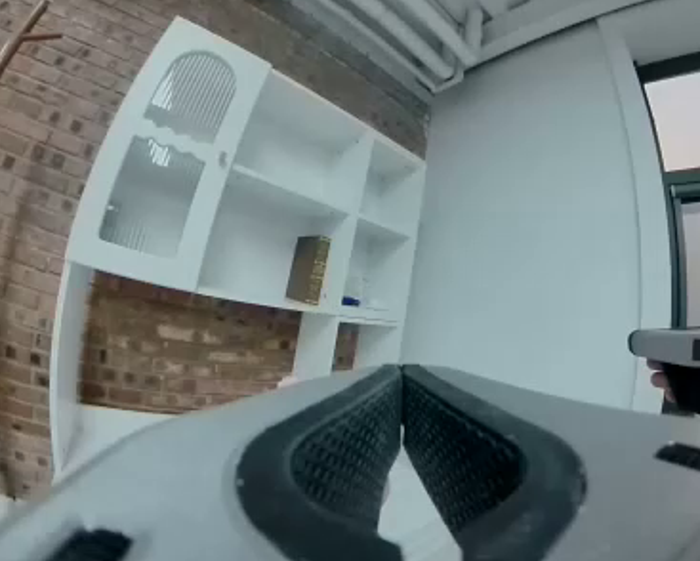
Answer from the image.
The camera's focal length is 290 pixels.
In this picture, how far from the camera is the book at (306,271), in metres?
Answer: ~0.970 metres.
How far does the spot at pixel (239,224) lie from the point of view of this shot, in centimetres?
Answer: ~94.2 centimetres.
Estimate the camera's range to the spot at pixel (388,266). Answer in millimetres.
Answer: ~1138 millimetres.
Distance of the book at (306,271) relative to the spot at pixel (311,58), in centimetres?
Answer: ~98.4 centimetres.
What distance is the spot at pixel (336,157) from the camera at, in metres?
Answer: ~1.072 metres.
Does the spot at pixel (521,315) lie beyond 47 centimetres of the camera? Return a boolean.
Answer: True
